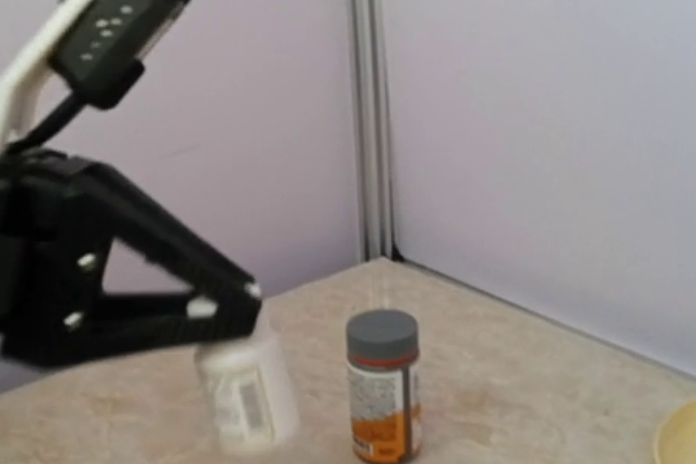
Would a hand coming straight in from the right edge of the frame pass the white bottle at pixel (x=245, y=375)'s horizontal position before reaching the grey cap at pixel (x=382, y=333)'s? no
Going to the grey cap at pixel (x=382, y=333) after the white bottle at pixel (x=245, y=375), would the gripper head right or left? right
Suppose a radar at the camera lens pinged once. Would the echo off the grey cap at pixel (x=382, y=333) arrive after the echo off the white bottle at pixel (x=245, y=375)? yes
